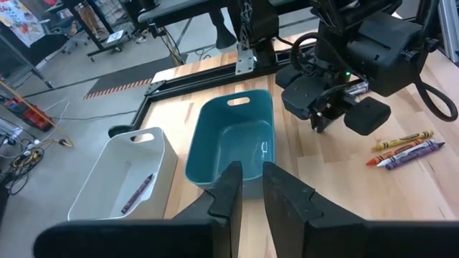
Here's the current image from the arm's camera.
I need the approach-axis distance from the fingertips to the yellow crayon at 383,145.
24.6 centimetres forward.
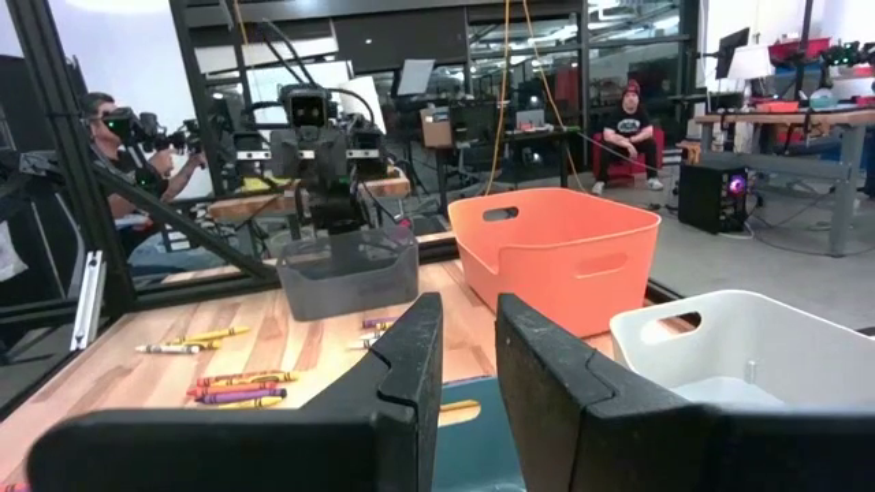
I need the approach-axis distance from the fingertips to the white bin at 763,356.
21.0 centimetres forward.
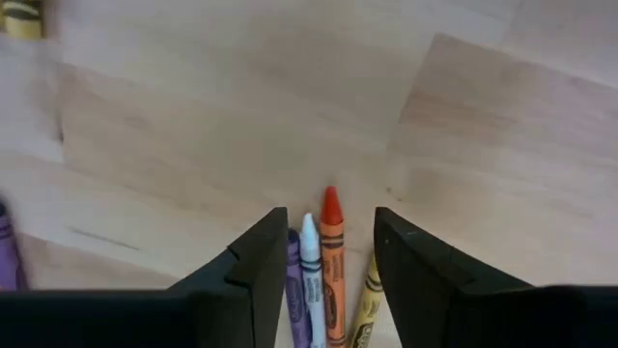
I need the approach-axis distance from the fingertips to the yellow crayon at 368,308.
1.7 centimetres forward.
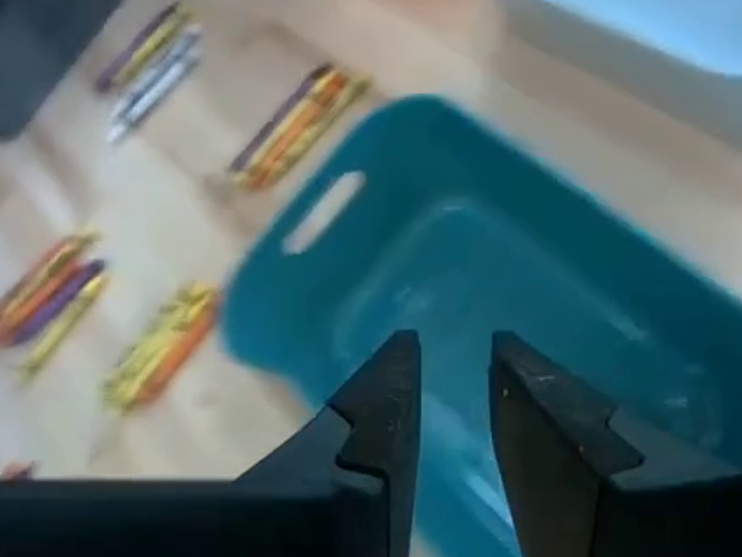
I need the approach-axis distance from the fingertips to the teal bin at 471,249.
18.3 centimetres forward.
